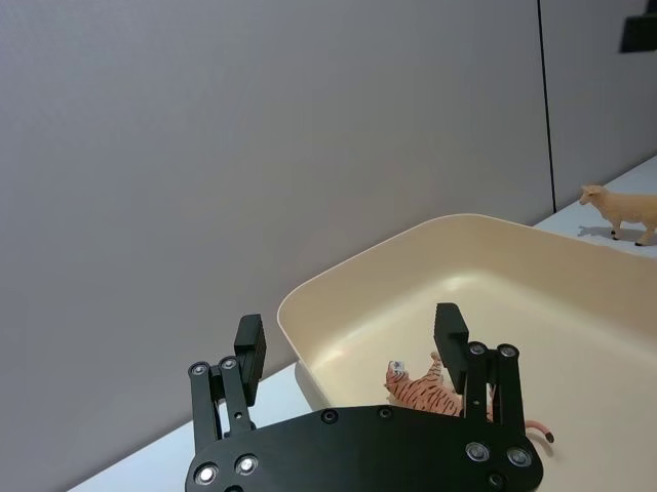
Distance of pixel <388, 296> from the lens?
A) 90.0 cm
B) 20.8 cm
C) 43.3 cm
C
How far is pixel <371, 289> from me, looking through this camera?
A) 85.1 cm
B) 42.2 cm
B
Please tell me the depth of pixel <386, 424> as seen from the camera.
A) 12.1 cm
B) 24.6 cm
A
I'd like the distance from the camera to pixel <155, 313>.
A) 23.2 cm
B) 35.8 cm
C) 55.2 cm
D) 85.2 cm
B
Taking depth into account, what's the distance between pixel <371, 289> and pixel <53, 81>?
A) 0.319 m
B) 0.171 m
A
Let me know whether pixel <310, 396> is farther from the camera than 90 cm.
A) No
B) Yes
A
